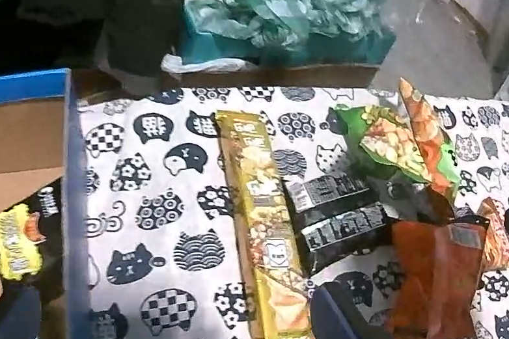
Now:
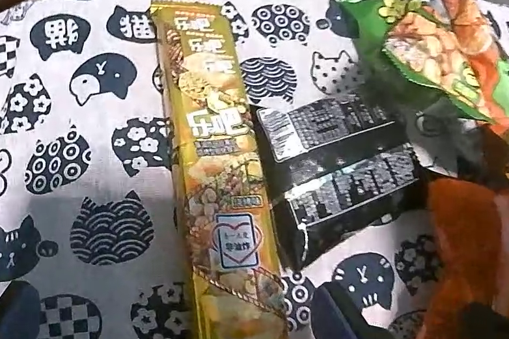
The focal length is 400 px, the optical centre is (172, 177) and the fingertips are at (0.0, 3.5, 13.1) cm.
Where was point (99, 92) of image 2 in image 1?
[185, 167]
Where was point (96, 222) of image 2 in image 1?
[189, 246]
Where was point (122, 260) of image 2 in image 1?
[207, 268]
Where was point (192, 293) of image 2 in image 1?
[253, 283]
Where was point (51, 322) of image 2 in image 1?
[161, 306]
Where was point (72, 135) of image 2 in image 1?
[170, 194]
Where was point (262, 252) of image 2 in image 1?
[291, 260]
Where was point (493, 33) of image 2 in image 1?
[446, 123]
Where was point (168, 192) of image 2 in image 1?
[232, 230]
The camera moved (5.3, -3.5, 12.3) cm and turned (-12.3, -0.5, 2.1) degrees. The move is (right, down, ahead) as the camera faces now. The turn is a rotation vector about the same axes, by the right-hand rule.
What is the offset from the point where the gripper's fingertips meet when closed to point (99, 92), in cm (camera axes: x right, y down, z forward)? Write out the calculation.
Same point in image 1: (185, 167)
Lens distortion: small
Corrected for the turn = (185, 167) rotated by (12.3, 0.5, -2.1) degrees = (187, 79)
Parallax in x = 187 - 99 = 88 px
Pixels from centre = 187 - 172 = 15 px
Depth = (focal length * move right - pixels from centre * move ahead) / parallax = (400 * 5.3 - 15 * 12.3) / 88 = (2120 - 184.5) / 88 = 1935.5 / 88 = 22.0 cm
Right of the camera ≈ -4.2 cm
Down from the camera ≈ -4.8 cm
From the fingertips = (right, down, depth) - fingertips = (-4.2, -4.8, 22.0) - (0.0, 3.5, 13.1) = (-4.2, -8.3, 8.9) cm
Between the fingers? no
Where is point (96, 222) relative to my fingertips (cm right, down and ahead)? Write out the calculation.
Same point in image 1: (189, 246)
Lens distortion: small
Corrected for the turn = (189, 246) rotated by (12.3, 0.5, -2.1) degrees = (193, 159)
Parallax in x = 193 - 96 = 97 px
Pixels from centre = 193 - 172 = 21 px
Depth = (focal length * move right - pixels from centre * move ahead) / parallax = (400 * 5.3 - 21 * 12.3) / 97 = (2120 - 258.3) / 97 = 1861.7 / 97 = 19.2 cm
Right of the camera ≈ -3.8 cm
Down from the camera ≈ 2.2 cm
From the fingertips = (right, down, depth) - fingertips = (-3.8, 2.2, 19.2) - (0.0, 3.5, 13.1) = (-3.8, -1.3, 6.1) cm
Between the fingers? no
